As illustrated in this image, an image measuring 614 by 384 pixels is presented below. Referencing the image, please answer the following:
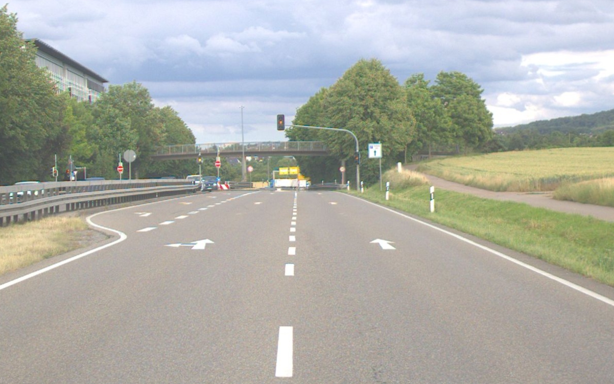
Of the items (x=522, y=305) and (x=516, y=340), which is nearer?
(x=516, y=340)

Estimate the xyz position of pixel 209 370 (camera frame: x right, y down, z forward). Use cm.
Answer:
(-72, 132, 1299)

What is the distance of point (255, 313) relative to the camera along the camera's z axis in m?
18.0

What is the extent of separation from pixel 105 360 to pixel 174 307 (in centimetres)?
523

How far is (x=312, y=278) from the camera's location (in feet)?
77.2

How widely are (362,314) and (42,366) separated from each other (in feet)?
18.0

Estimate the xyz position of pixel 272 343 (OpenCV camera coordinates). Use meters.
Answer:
(-0.30, 1.29, 15.03)

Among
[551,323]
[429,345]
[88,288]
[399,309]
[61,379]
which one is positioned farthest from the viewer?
[88,288]

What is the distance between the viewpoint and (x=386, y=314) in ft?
59.0

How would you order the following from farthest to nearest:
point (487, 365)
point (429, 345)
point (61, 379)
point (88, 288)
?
point (88, 288)
point (429, 345)
point (487, 365)
point (61, 379)

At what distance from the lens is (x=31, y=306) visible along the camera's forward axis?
742 inches

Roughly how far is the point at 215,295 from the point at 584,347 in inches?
259

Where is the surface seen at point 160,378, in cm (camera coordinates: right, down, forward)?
(-105, 133, 1257)

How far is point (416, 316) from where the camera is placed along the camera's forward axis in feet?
58.6

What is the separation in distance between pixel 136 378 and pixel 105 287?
939 centimetres

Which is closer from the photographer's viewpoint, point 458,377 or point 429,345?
point 458,377

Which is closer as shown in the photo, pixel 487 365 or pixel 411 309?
pixel 487 365

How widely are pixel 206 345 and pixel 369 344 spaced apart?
1.41 m

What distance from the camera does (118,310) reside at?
59.8 feet

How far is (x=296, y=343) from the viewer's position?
15.0 m

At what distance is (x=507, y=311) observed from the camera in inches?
731

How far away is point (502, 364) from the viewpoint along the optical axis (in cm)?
1354

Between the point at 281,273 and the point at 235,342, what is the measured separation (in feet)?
32.2
